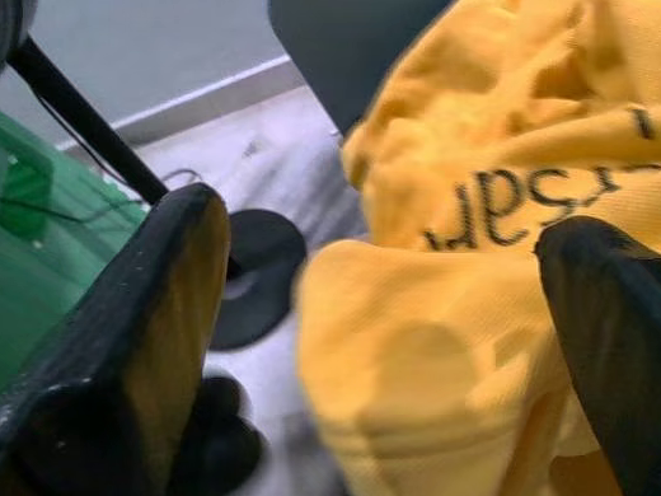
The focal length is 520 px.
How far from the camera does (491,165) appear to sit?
18.9 centimetres

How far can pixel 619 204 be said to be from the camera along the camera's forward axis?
0.453 ft

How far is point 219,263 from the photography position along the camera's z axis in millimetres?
98

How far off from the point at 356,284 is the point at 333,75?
21.9 centimetres

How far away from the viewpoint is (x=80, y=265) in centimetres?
88.4

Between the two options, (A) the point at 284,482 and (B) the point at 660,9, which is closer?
(B) the point at 660,9

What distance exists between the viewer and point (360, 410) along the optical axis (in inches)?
5.76

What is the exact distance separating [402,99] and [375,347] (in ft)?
0.413

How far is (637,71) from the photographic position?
149 mm

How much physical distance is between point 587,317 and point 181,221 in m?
0.069

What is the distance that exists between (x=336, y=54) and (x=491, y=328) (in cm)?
25.7

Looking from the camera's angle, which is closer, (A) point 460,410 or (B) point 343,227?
(A) point 460,410

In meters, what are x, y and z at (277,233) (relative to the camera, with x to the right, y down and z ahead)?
(-0.103, -0.030, 1.006)

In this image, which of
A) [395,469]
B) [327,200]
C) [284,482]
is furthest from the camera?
[327,200]

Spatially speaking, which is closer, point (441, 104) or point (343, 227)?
point (441, 104)

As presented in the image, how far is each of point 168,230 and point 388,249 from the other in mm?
117

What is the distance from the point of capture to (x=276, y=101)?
1.227 m

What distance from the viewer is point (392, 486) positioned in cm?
12.4

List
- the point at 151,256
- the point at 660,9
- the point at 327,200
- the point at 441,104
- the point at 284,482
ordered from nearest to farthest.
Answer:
the point at 151,256, the point at 660,9, the point at 441,104, the point at 284,482, the point at 327,200

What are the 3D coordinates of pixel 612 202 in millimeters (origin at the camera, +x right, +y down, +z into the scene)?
(79, -13, 140)

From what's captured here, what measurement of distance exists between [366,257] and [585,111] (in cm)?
9.4

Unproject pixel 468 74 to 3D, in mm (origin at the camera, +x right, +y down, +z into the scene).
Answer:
(61, -77, 223)

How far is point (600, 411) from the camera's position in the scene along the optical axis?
0.085m
